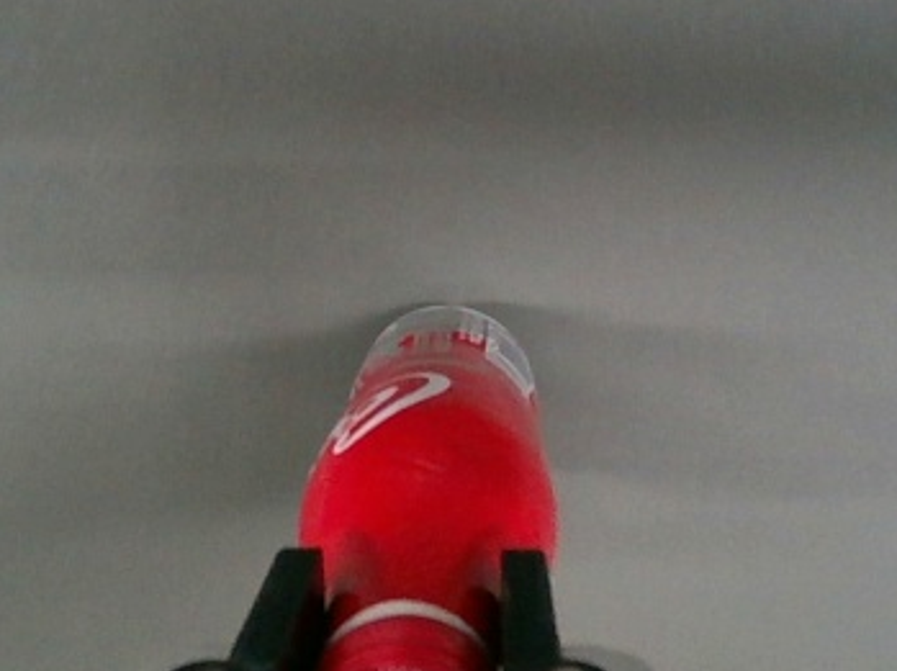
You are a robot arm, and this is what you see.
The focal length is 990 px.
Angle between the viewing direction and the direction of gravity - 15°
